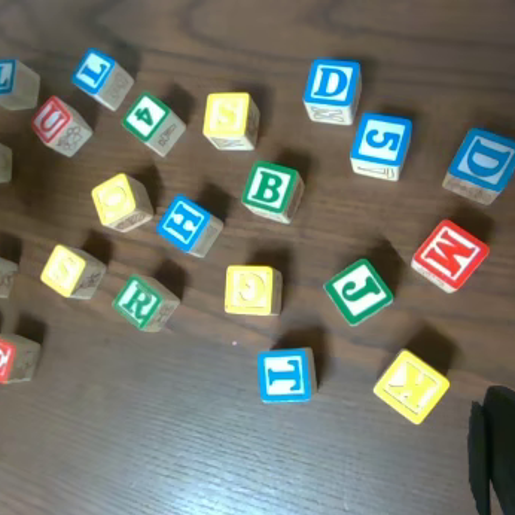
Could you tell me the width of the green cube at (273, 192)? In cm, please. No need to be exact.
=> Approximately 4 cm.
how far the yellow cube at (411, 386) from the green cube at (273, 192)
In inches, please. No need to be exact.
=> Straight line: 6 in.
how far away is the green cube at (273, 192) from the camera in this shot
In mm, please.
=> I'd say 308 mm.
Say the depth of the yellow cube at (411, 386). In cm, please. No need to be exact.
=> 27 cm.
